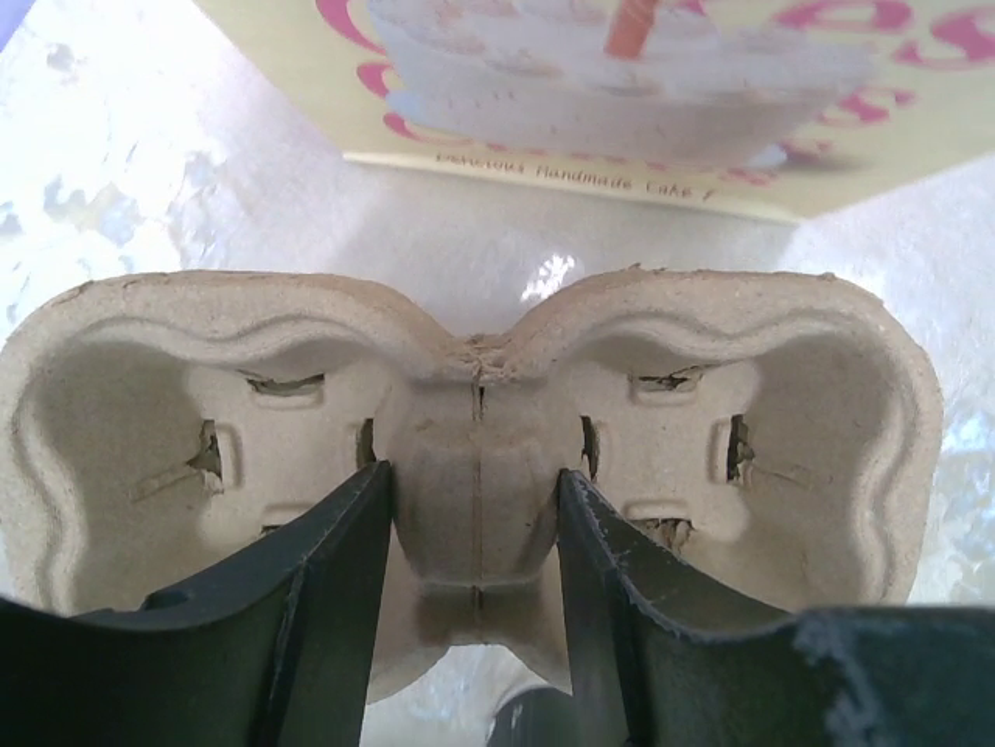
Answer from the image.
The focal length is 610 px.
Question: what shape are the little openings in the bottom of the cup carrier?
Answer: narrow slits

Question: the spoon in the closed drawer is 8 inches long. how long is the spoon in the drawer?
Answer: 8 inches

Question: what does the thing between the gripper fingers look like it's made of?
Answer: it looks like molded paper pulp or cardboard.

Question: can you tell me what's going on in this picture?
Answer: two dark gripper fingers are around the middle of a brown two-cup carrier on a pale, worn surface, with a yellow printed box showing a cake behind it.

